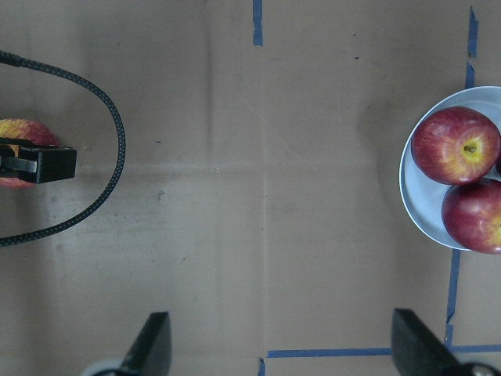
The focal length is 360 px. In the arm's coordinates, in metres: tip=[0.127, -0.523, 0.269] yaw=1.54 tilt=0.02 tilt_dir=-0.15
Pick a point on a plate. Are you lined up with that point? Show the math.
Plate: pixel (421, 192)
Spot straight below the gripper: (263, 213)
Error right in the image ≈ 0.179 m
Error up in the image ≈ 0.023 m
Image right, in the arm's axes = (cos(yaw), sin(yaw)) = (cos(1.54), sin(1.54)) = (0.031, 1.000)
Image up, in the arm's axes = (-sin(yaw), cos(yaw)) = (-1.000, 0.031)
Move = error right * image right + error up * image up = 0.179 * (0.031, 1.000) + 0.023 * (-1.000, 0.031) = (-0.017, 0.180) m
Goal = tip + move = (0.127, -0.523) + (-0.017, 0.180) = (0.110, -0.343) m
Length of the move = sqrt((-0.017)^2 + 0.180^2) = 0.181 m
Lined up (within 0.02 m)? 0.181 >= 0.02, so no
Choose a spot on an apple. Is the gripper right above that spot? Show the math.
Apple: pixel (456, 142)
Spot straight below the gripper: (263, 213)
Error right in the image ≈ 0.183 m
Error up in the image ≈ 0.078 m
Image right, in the arm's axes = (cos(yaw), sin(yaw)) = (cos(1.54), sin(1.54)) = (0.031, 1.000)
Image up, in the arm's axes = (-sin(yaw), cos(yaw)) = (-1.000, 0.031)
Move = error right * image right + error up * image up = 0.183 * (0.031, 1.000) + 0.078 * (-1.000, 0.031) = (-0.072, 0.185) m
Goal = tip + move = (0.127, -0.523) + (-0.072, 0.185) = (0.055, -0.338) m
Length of the move = sqrt((-0.072)^2 + 0.185^2) = 0.199 m
Lined up (within 0.02 m)? 0.199 >= 0.02, so no
